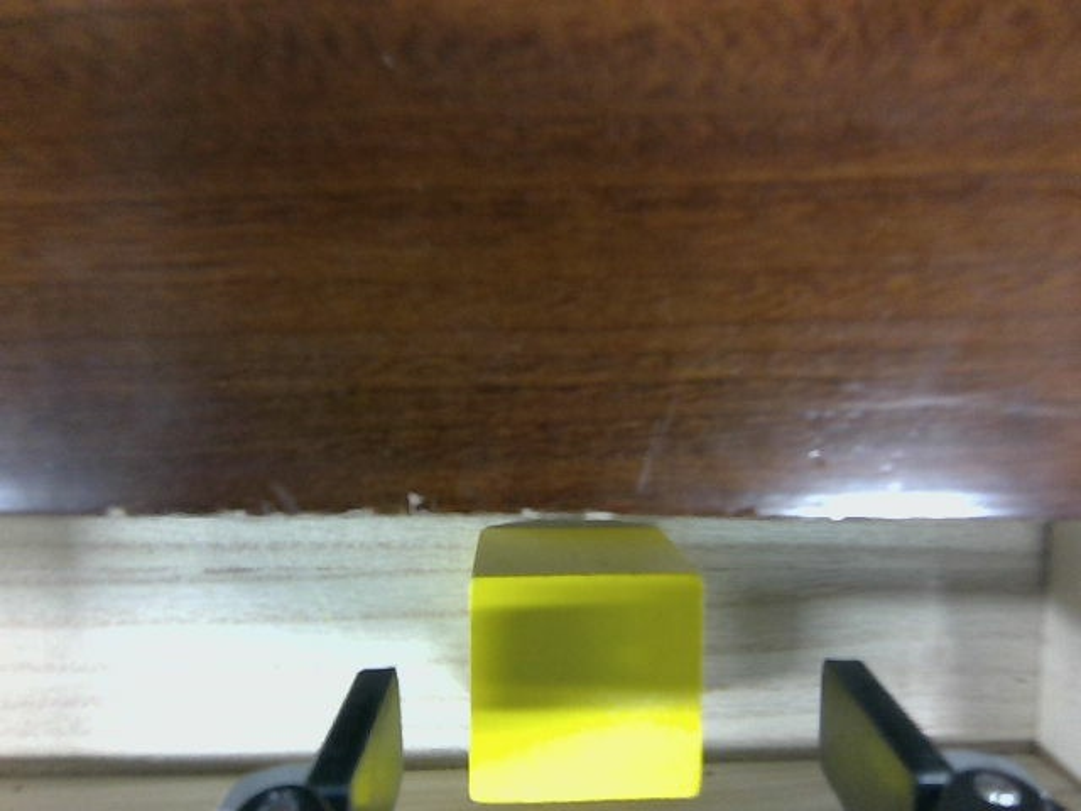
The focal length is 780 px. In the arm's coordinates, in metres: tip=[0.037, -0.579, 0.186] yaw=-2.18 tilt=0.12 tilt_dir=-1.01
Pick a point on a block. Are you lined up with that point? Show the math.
Block: pixel (583, 609)
Where the gripper would land: (604, 685)
Gap right in the picture: about -0.004 m
Gap up in the picture: about 0.017 m
Picture right, in the arm's axes = (cos(yaw), sin(yaw)) = (cos(-2.18), sin(-2.18)) = (-0.572, -0.820)
Picture up, in the arm's axes = (-sin(yaw), cos(yaw)) = (0.820, -0.572)
Move = gap right * picture right + gap up * picture up = -0.004 * (-0.572, -0.820) + 0.017 * (0.820, -0.572) = (0.016, -0.006) m
Goal = tip + move = (0.037, -0.579) + (0.016, -0.006) = (0.053, -0.585) m
Distance to move = sqrt(0.016^2 + (-0.006)^2) = 0.017 m
Lined up (within 0.02 m)? 0.017 < 0.02, so yes
